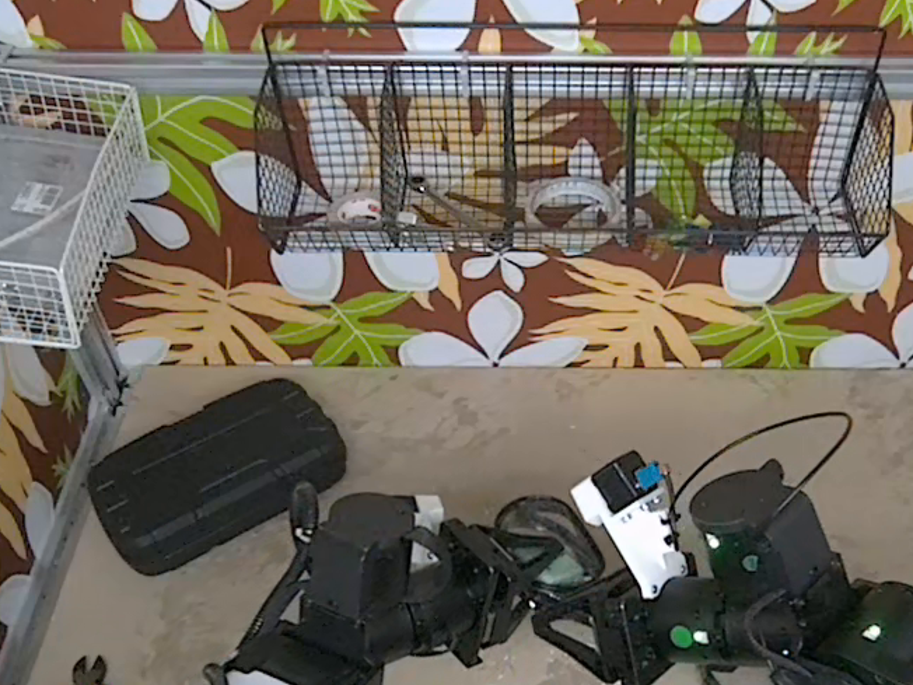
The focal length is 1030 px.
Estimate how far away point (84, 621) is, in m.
1.032
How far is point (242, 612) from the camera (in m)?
1.037
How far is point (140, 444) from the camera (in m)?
1.096
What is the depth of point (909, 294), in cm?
118.6
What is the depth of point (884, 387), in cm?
123.6
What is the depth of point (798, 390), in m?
1.232
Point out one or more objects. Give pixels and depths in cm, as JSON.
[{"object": "black wire basket", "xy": [395, 140], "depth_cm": 98.5}, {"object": "black ribbed hard case", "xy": [270, 443], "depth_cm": 109.8}]
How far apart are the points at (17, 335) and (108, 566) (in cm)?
30.4
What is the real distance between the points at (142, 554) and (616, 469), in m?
0.579
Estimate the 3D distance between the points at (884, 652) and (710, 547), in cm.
11.1
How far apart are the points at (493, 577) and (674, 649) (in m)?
0.143
